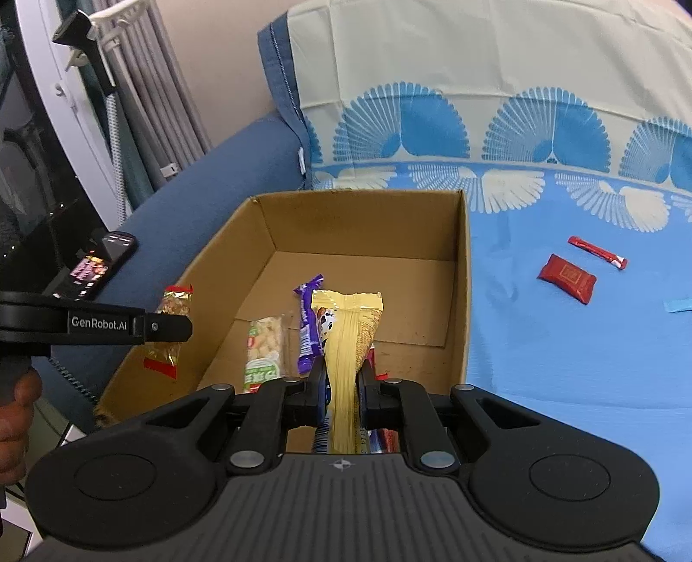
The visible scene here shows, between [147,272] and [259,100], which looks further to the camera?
[259,100]

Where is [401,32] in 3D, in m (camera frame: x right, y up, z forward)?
(0.106, 0.469, 0.446)

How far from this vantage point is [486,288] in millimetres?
385

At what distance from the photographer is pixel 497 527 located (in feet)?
0.120

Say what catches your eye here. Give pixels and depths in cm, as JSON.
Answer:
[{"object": "red packets", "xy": [568, 278], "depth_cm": 34.9}, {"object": "yellow wrapper", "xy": [349, 342], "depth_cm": 12.8}, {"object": "blue sheet", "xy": [562, 368], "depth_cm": 28.1}]

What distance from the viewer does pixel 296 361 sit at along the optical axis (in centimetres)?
33.7

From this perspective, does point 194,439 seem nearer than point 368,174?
Yes

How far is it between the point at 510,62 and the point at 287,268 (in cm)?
52.9

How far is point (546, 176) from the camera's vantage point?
49.7 centimetres

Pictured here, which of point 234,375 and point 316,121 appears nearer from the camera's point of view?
point 234,375

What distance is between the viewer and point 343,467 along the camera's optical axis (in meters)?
0.055

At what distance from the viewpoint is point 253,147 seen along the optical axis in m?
0.538

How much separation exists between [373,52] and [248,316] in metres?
0.516

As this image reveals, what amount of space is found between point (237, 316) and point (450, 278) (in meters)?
0.269

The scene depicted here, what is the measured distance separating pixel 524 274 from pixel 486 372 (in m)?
0.159

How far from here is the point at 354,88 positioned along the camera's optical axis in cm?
53.6

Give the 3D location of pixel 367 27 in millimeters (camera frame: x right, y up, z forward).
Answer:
(45, 492, 458)

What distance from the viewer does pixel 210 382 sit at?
1.089 ft
